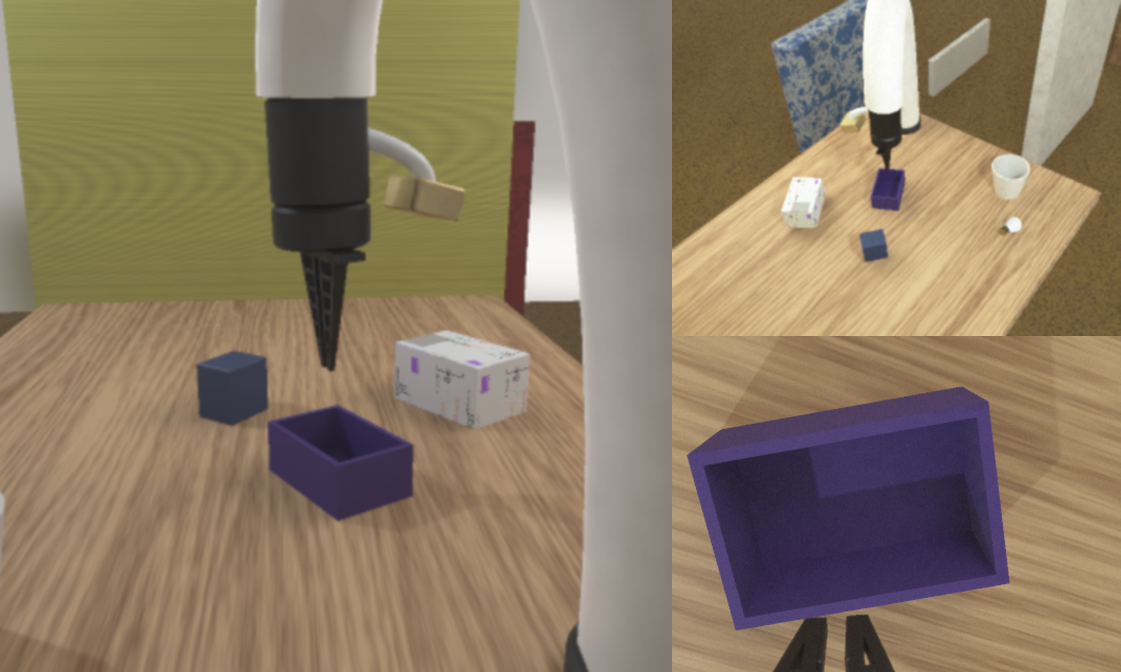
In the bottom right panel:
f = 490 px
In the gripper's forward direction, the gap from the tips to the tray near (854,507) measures 8.7cm.
